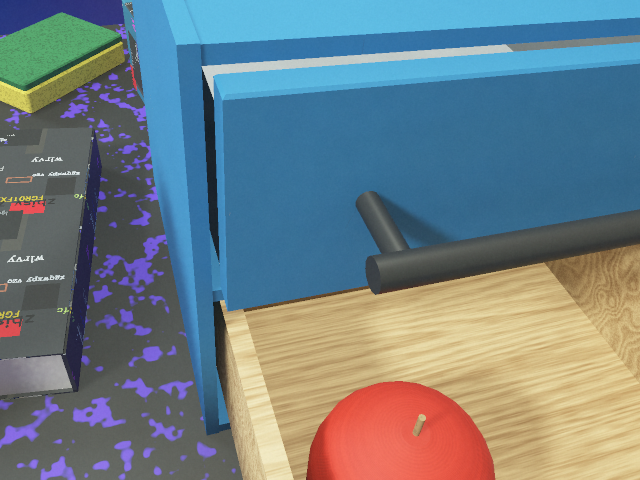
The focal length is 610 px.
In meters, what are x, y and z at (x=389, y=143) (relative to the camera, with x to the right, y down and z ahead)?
(0.020, -0.028, 0.176)

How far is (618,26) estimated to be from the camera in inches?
7.42

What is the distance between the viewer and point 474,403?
294 millimetres

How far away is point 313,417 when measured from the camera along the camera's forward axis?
0.921 feet

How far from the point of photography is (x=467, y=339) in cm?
32.2

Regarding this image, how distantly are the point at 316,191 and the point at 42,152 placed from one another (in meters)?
0.254

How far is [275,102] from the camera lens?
154mm

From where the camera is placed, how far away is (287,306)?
327mm

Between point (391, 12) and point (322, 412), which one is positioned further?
point (322, 412)

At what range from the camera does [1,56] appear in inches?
17.93

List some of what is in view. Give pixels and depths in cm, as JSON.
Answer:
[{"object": "sponge", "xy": [54, 60], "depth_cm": 45.8}]

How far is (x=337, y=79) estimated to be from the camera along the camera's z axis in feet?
0.524

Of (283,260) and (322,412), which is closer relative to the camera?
(283,260)

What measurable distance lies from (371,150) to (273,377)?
0.155 metres

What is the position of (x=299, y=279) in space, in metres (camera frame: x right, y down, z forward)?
(-0.007, 0.013, 0.205)

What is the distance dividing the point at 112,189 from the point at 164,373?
150mm

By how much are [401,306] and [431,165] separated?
0.159 metres

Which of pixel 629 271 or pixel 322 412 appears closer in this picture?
pixel 322 412
